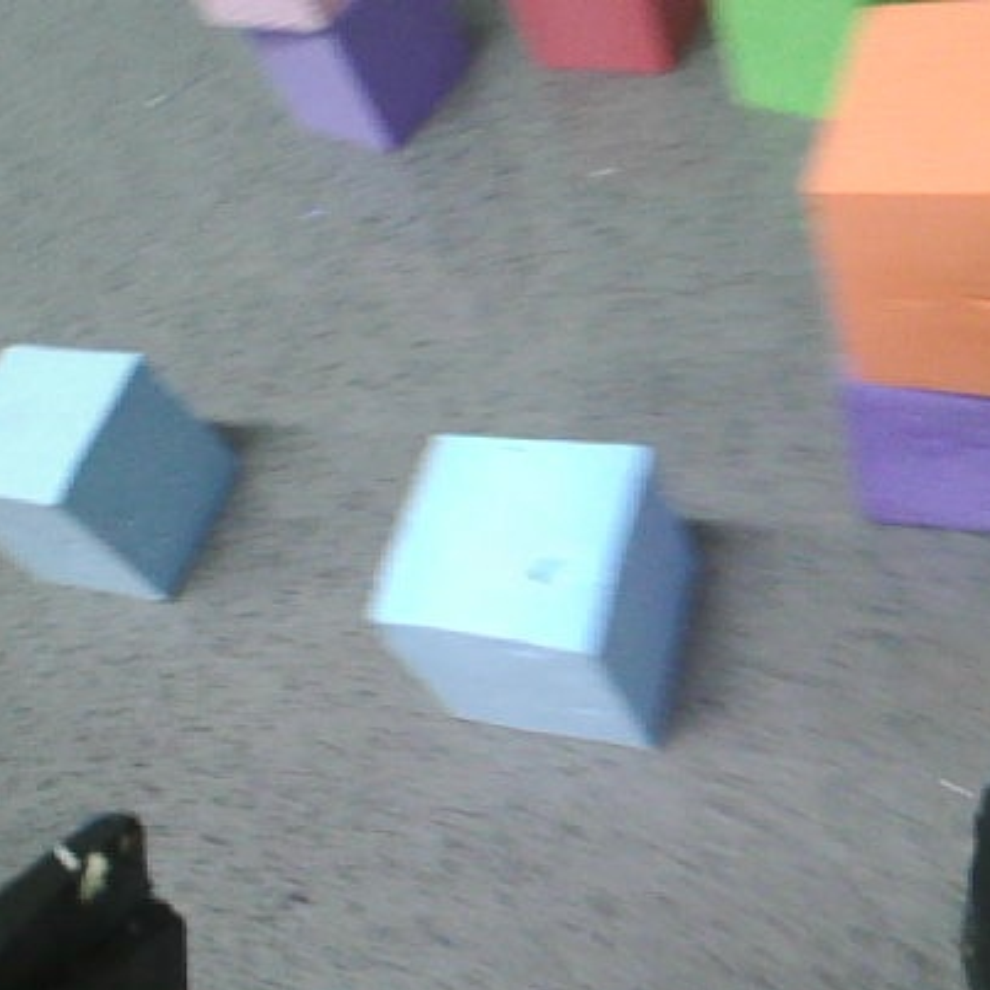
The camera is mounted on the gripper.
Self-check: in my camera frame, up or down to aim at the large orange cube located at <981, 173>?
=> up
Teleop check — nudging the hand 4.5 in forward, would it still be short of the blue block located at <74, 465>?
=> yes
Say the depth of the large orange cube located at <981, 173>.
=> 9.4 in
Test item: indicate whether the blue block located at <74, 465> is located left or right of the gripper.
=> left
